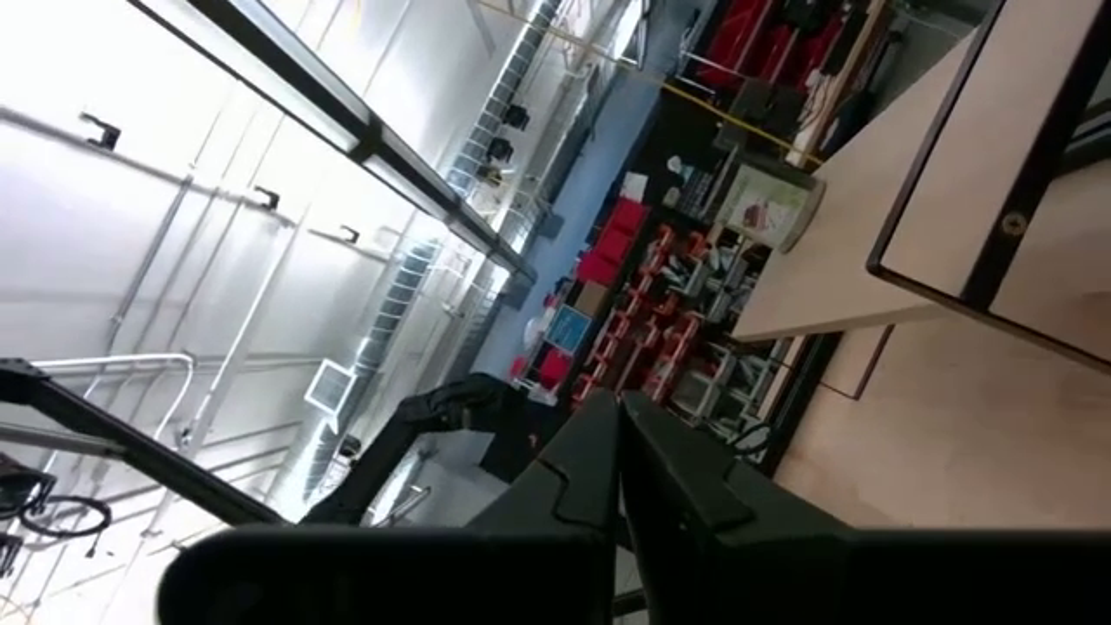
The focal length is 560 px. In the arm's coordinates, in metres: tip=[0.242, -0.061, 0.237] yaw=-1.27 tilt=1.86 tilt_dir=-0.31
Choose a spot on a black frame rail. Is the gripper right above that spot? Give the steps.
Black frame rail: at (1051, 162)
Going straight down, the gripper lands: right of the picture
Gap right in the picture ≈ 0.176 m, ignoring height (the point only appears left of the landing spot because of the viewpoint)
Gap up in the picture ≈ 0.073 m
Picture right, in the arm's axes = (cos(yaw), sin(yaw)) = (cos(-1.27), sin(-1.27)) = (0.296, -0.955)
Picture up, in the arm's axes = (-sin(yaw), cos(yaw)) = (0.955, 0.296)
Move = gap right · picture right + gap up · picture up = 0.176 · (0.296, -0.955) + 0.073 · (0.955, 0.296) = (0.122, -0.146) m
New position = tip + move = (0.242, -0.061) + (0.122, -0.146) = (0.364, -0.207) m
Length of the move = √(0.122² + (-0.146)²) = 0.190 m
Lined up (within 0.02 m)? 0.190 ≥ 0.02, so no
